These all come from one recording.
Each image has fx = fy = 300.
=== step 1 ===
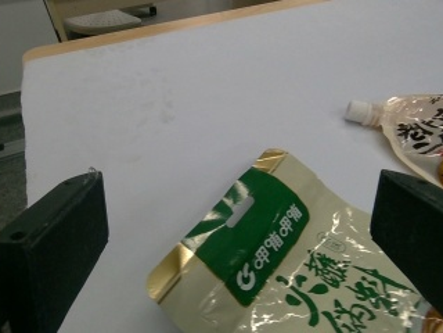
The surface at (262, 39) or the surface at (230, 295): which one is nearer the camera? the surface at (230, 295)
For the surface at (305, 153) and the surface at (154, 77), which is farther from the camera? the surface at (154, 77)
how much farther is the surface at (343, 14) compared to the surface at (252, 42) 6.6 centimeters
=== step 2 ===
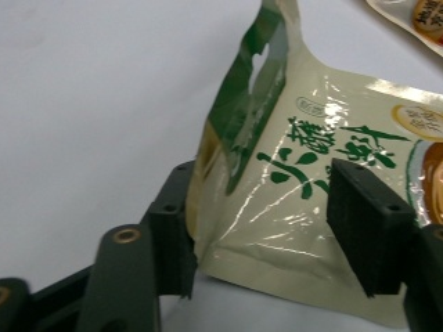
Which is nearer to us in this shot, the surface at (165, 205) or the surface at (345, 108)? the surface at (165, 205)
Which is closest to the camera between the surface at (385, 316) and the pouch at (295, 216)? the surface at (385, 316)
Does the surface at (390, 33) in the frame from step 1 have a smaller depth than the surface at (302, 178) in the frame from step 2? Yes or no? no
